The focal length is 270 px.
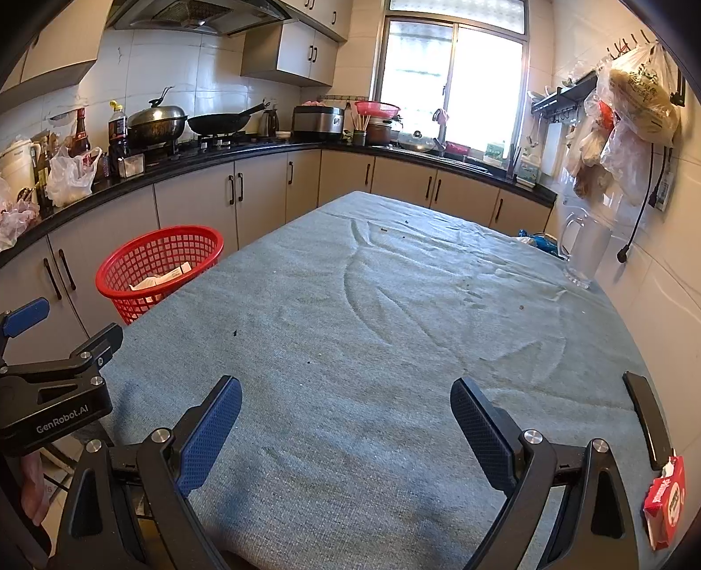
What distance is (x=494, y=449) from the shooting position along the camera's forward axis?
0.213ft

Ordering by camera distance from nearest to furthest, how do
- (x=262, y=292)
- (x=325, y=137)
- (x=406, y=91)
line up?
(x=262, y=292) → (x=325, y=137) → (x=406, y=91)

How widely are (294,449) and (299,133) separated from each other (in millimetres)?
1823

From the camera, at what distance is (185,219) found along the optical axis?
0.84 meters

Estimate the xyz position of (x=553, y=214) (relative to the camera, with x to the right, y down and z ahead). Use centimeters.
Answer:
(111.8, -40.7, 115.0)

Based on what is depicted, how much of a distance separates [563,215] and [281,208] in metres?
1.50

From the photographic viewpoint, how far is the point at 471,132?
65.13 inches

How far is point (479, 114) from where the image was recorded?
157.3 centimetres

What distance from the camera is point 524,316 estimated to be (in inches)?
12.21

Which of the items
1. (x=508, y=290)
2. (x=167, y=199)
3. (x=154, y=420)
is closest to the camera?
(x=154, y=420)

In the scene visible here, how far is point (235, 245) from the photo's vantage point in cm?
116.0

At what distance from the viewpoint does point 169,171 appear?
0.69 m

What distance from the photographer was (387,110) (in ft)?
5.35

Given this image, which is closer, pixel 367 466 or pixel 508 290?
pixel 367 466

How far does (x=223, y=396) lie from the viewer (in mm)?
88

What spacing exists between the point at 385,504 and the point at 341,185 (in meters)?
1.71

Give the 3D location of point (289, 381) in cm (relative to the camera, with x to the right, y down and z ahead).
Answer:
(-4.6, 7.2, 19.0)

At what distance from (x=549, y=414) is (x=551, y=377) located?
54 millimetres

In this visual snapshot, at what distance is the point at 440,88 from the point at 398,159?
90.0 cm

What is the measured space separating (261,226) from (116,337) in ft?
4.12

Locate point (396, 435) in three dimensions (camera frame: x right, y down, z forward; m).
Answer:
(0.032, 0.101, 0.161)

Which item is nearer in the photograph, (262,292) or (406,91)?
(262,292)

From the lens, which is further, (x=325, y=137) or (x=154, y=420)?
(x=325, y=137)
